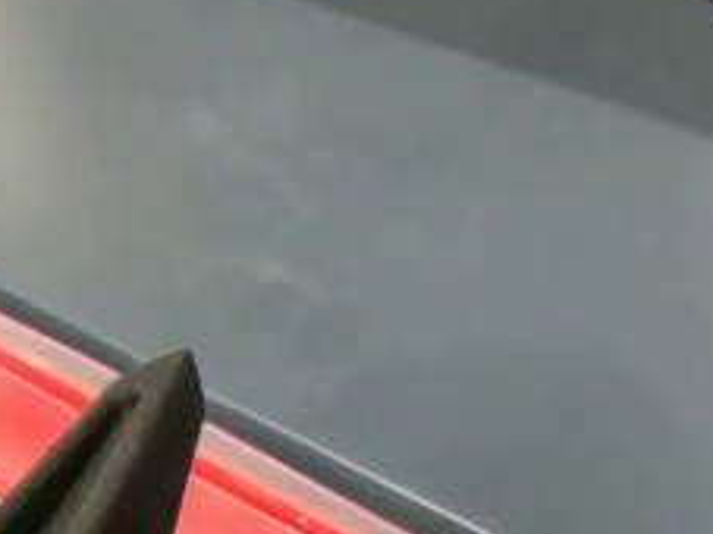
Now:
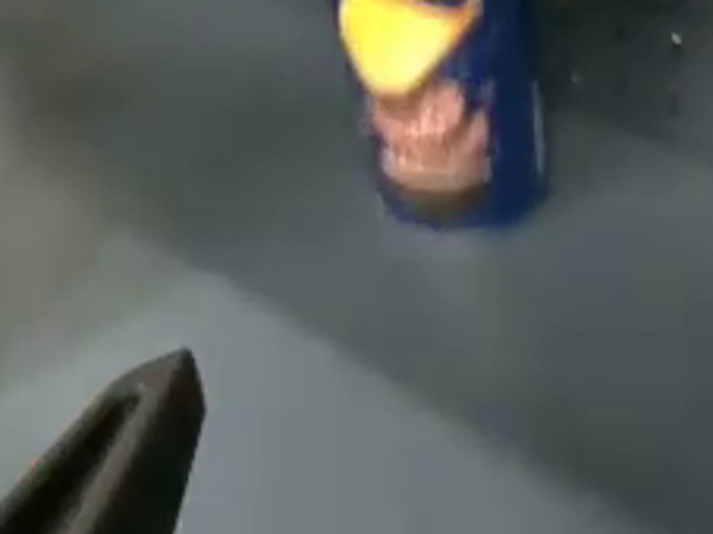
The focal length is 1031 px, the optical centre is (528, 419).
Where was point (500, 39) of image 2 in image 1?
out of view
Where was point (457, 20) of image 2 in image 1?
out of view
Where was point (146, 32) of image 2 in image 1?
out of view
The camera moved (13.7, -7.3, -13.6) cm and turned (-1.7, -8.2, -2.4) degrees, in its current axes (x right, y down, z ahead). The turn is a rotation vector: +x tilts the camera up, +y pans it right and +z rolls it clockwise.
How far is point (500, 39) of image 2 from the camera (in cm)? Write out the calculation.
Match in image 1: out of view, so can't triangulate
Depth by eye ≈ 32.1 cm
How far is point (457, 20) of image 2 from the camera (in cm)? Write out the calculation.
Match in image 1: out of view, so can't triangulate
Depth by eye ≈ 30.7 cm
